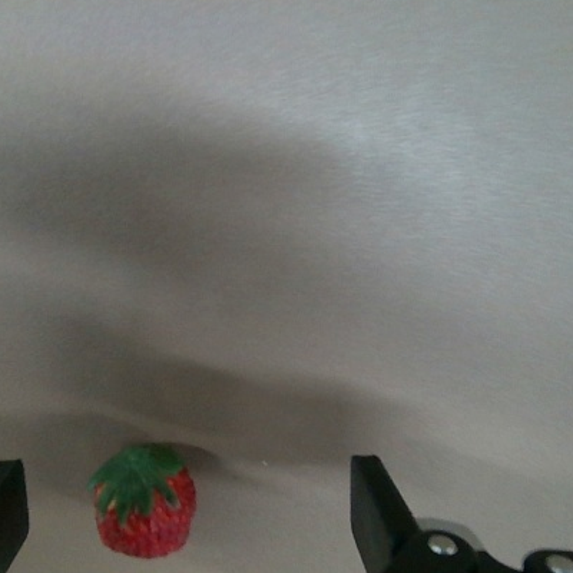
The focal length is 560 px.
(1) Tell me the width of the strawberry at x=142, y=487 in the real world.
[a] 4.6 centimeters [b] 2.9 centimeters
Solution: [b]
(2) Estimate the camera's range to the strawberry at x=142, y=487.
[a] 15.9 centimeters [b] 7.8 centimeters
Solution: [a]
